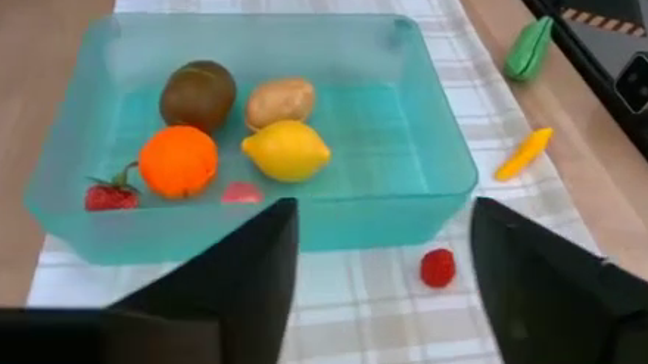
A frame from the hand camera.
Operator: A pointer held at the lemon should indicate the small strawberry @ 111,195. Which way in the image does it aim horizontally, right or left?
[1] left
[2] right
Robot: [1] left
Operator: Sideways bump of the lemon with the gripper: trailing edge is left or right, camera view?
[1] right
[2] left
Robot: [1] right
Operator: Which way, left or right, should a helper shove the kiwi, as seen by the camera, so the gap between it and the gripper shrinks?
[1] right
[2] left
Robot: [1] right
